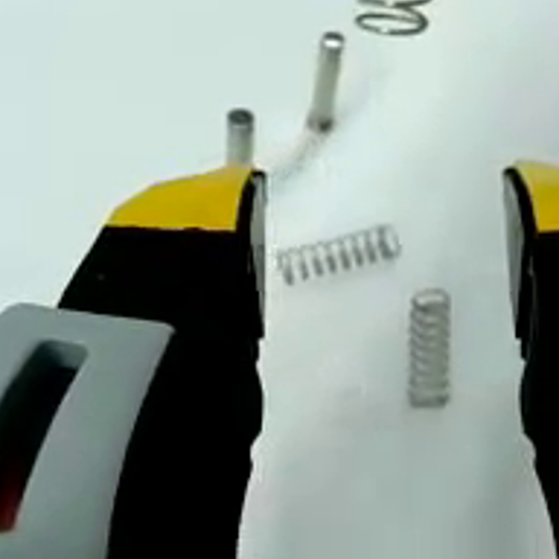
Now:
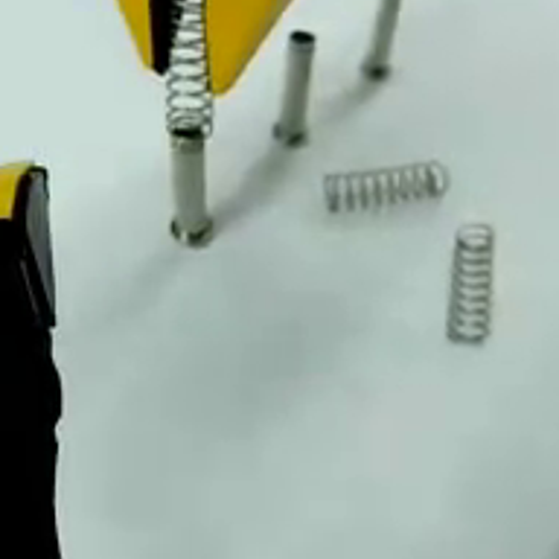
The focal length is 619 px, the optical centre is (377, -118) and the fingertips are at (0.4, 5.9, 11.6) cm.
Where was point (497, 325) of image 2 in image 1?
[455, 392]
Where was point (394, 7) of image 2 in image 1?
[335, 62]
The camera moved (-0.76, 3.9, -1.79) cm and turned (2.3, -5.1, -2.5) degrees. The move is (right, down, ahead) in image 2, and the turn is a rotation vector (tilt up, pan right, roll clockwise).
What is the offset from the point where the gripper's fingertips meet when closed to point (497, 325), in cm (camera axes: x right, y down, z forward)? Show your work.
Same point in image 1: (455, 392)
Lens distortion: too large to triangulate
Estimated depth ≈ 18.9 cm
Right of the camera ≈ 4.6 cm
Down from the camera ≈ 16.9 cm
Offset = (right, down, depth) − fingertips = (4.6, 16.9, 18.9) − (0.4, 5.9, 11.6) = (4.2, 11.0, 7.3) cm
Would the fingertips close on that exact spot? no
